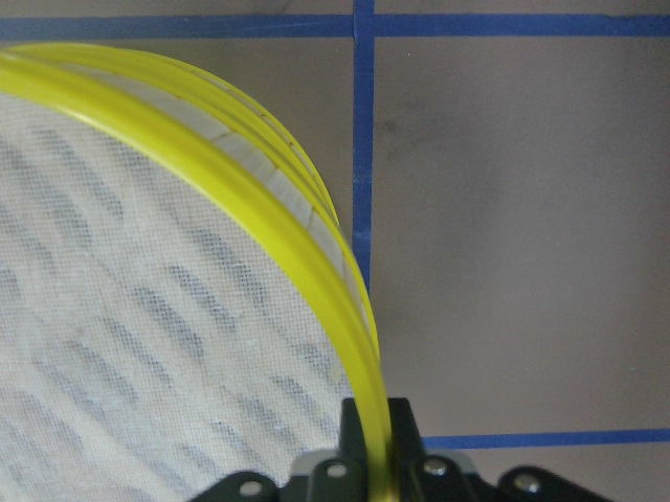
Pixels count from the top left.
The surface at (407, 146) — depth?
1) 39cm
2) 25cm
2)
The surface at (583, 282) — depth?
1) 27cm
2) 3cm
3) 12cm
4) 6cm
1)
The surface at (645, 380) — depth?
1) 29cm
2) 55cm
1)
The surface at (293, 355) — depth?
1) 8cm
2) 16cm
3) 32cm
2)
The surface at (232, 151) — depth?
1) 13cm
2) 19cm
1)
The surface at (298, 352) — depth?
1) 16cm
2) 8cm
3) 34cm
1)
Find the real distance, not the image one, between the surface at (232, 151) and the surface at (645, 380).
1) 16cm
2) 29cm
2)
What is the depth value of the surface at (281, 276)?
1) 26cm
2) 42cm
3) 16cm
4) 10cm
3)
